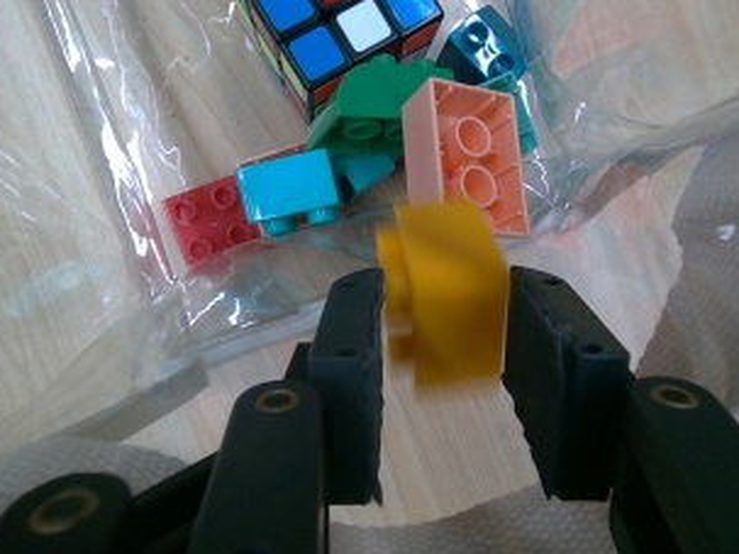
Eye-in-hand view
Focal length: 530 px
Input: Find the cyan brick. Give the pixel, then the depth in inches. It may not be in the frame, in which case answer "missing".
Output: (291, 186), 7.1in
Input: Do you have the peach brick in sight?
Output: Yes
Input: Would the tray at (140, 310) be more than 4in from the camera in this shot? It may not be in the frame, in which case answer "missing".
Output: missing
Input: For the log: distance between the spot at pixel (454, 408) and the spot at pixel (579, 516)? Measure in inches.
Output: 6.4in
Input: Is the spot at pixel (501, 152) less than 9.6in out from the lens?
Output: Yes
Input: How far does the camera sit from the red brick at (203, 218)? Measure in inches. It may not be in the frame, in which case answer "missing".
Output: 8.3in
